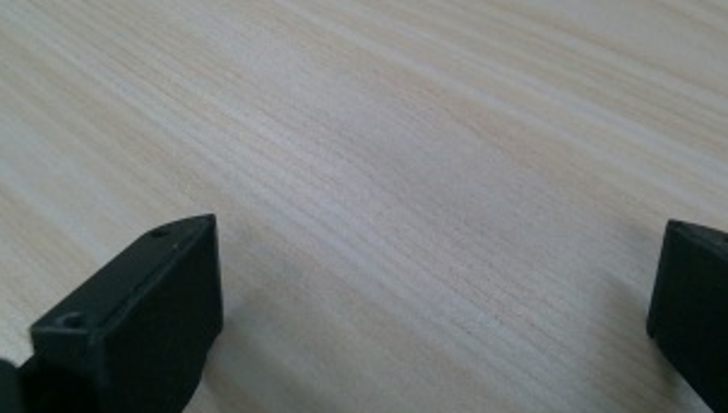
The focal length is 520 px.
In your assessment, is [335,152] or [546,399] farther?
[335,152]

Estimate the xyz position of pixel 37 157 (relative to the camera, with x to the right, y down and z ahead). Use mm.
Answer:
(-76, -12, 125)

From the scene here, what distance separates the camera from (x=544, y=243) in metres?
0.11

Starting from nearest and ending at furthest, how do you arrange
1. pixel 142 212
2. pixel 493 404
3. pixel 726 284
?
pixel 726 284
pixel 493 404
pixel 142 212

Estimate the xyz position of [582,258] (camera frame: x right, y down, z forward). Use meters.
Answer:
(0.046, 0.011, 0.108)

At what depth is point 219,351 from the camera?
0.335 feet

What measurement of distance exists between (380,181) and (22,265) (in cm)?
7.8

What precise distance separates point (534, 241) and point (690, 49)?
74mm

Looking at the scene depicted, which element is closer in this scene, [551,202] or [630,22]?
[551,202]

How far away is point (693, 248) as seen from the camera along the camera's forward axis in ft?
0.24

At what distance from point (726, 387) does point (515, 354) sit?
37mm

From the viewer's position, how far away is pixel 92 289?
6.4cm

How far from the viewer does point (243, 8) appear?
0.478 feet

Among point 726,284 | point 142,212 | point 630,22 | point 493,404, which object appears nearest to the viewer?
point 726,284

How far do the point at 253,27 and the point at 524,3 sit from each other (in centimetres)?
7.5

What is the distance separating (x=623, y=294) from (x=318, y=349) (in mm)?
62

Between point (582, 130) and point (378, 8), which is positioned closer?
point (582, 130)

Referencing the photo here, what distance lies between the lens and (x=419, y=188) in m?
0.12

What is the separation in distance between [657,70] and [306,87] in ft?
0.29

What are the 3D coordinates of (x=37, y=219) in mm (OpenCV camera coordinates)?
(-72, 3, 117)

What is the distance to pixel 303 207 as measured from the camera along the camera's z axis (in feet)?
0.38

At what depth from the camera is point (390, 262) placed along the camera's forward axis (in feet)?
0.36

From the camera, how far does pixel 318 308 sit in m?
0.10
